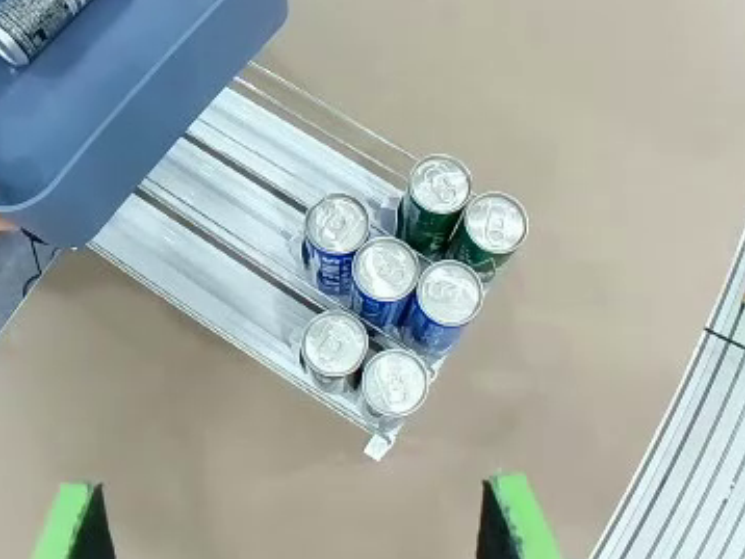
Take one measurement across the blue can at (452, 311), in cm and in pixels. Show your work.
Physical size: about 4.7 cm
Opposite edges: (416, 299), (472, 319)
Size in the image = sqrt((472 - 416)^2 + (319 - 299)^2) = 59 px
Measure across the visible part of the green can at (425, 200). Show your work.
Physical size: about 4.6 cm
Opposite edges: (406, 192), (459, 215)
Size in the image = sqrt((459 - 406)^2 + (215 - 192)^2) = 58 px
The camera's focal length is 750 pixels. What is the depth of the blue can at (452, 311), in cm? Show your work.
Distance from the camera = focal length * physical size / size in the image = 750 * 4.7 / 59 = 59.7 cm
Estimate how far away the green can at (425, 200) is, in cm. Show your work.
Distance from the camera = focal length * physical size / size in the image = 750 * 4.6 / 58 = 59.5 cm
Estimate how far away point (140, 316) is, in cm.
70.9
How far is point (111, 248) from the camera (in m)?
0.72
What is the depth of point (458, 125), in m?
0.76
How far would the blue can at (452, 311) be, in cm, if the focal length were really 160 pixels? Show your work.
Distance from the camera = focal length * physical size / size in the image = 160 * 4.7 / 59 = 12.7 cm
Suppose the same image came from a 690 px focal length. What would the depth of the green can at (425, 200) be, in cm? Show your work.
Distance from the camera = focal length * physical size / size in the image = 690 * 4.6 / 58 = 54.7 cm
